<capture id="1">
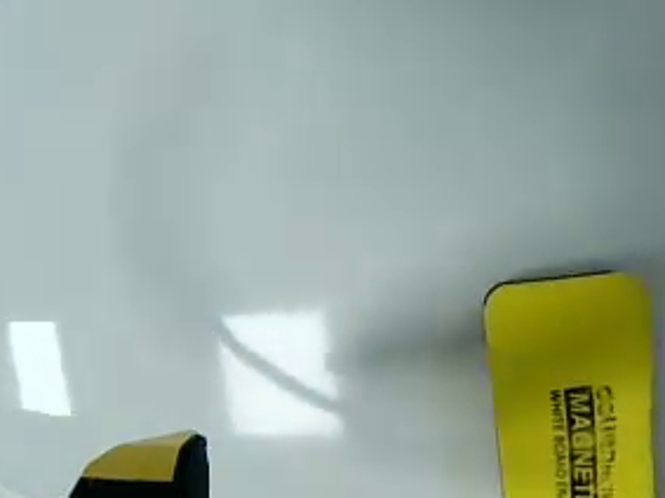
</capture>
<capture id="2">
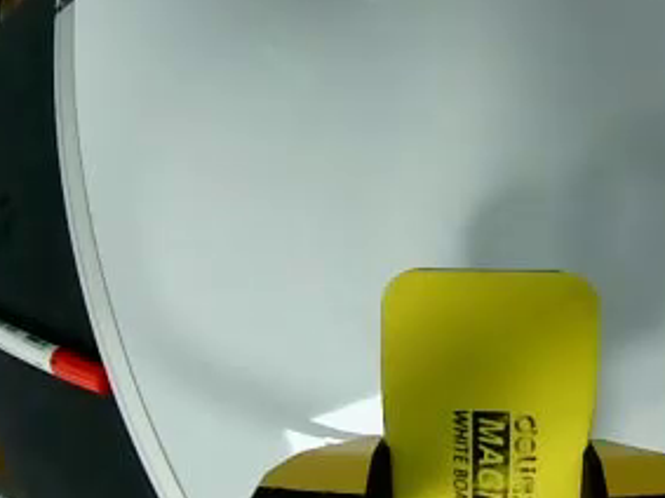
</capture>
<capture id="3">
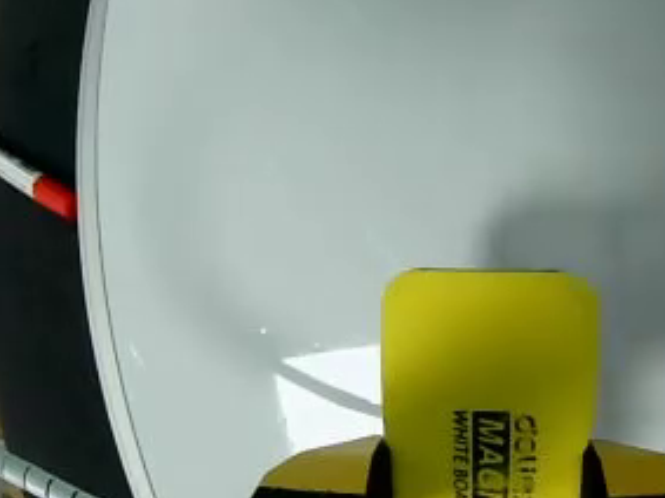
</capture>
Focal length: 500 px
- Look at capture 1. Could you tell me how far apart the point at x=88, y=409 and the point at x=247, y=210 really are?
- The straight-line distance between the point at x=88, y=409 and the point at x=247, y=210 is 13.4 cm.
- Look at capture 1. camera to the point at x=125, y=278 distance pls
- Relative to the camera, the point at x=125, y=278 sits at a depth of 20.8 cm.
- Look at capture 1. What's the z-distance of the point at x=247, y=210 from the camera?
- As far as I can tell, the point at x=247, y=210 is 18.8 cm from the camera.
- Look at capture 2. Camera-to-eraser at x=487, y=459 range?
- The eraser at x=487, y=459 has a depth from the camera of 10.1 cm.
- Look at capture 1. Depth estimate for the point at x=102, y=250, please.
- Along the camera's viewing axis, the point at x=102, y=250 is 21.3 cm out.
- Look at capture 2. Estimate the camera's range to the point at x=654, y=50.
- The distance from the camera to the point at x=654, y=50 is 15.2 cm.
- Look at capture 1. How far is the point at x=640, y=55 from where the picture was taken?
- The picture puts the point at x=640, y=55 at a depth of 14.3 cm.
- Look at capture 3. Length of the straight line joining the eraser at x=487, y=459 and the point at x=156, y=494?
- The distance separating the eraser at x=487, y=459 and the point at x=156, y=494 is roughly 20.1 cm.
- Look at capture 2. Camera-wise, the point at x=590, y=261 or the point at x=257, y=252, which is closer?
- Comparing how far the point at x=590, y=261 and the point at x=257, y=252 are from the camera, the nearer is the point at x=590, y=261.
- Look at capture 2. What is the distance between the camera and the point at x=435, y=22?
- Measured from the camera, the point at x=435, y=22 is 18.1 cm away.
